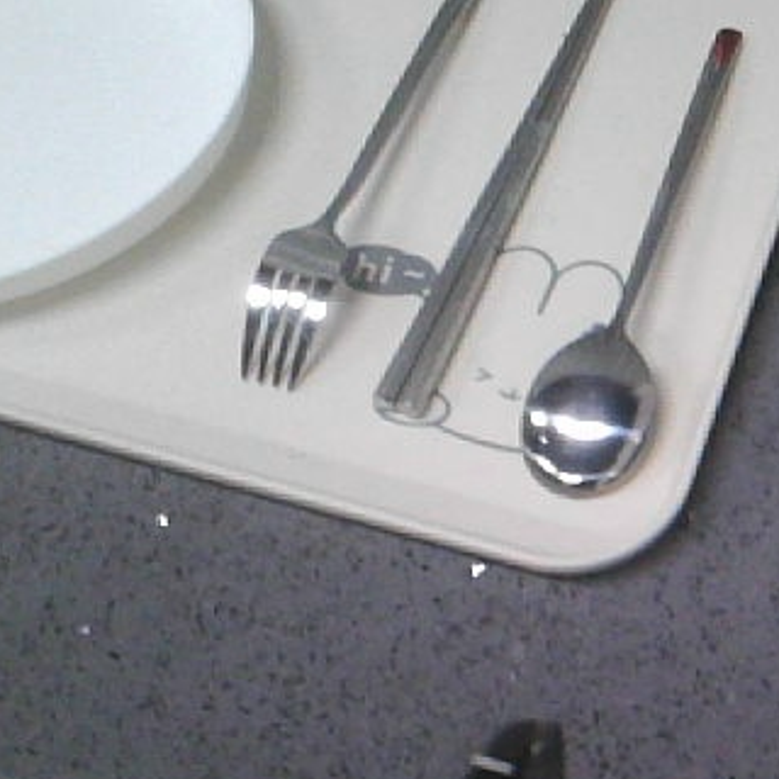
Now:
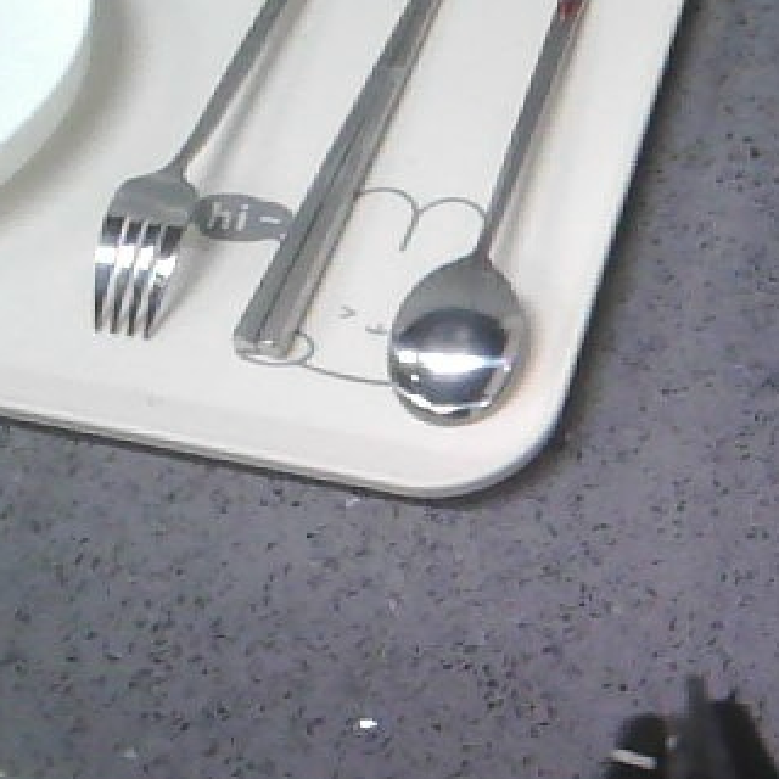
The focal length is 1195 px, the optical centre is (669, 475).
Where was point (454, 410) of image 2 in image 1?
[581, 480]
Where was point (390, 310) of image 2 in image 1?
[525, 376]
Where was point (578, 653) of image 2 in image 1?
[689, 741]
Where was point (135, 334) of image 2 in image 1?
[280, 386]
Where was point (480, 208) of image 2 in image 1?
[619, 273]
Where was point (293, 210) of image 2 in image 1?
[436, 267]
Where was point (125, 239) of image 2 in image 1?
[276, 291]
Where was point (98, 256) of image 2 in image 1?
[250, 306]
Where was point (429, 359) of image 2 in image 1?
[560, 422]
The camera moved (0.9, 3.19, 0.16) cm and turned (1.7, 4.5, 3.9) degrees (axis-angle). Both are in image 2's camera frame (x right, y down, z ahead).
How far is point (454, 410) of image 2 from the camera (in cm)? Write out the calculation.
Same point in image 1: (581, 480)
Lens distortion: small
Corrected for the turn = (581, 480) rotated by (-1.7, -4.5, -3.9) degrees = (488, 525)
Disparity in y = 525 - 410 = 115 px
Pixels from centre = 525 - 475 = 50 px
Depth = (focal length * move down - pixels from centre * move ahead) / disparity = (1195 * 3.19 - 50 * 0.16) / 115 = (3812.05 - 8) / 115 = 3804.05 / 115 = 33.1 cm
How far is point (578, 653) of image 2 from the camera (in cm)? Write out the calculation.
Same point in image 1: (689, 741)
Lens distortion: small
Corrected for the turn = (689, 741) rotated by (-1.7, -4.5, -3.9) degrees = (614, 780)
Disparity in y = 780 - 653 = 127 px
Pixels from centre = 780 - 475 = 305 px
Depth = (focal length * move down - pixels from centre * move ahead) / disparity = (1195 * 3.19 - 305 * 0.16) / 127 = (3812.05 - 48.8) / 127 = 3763.25 / 127 = 29.6 cm
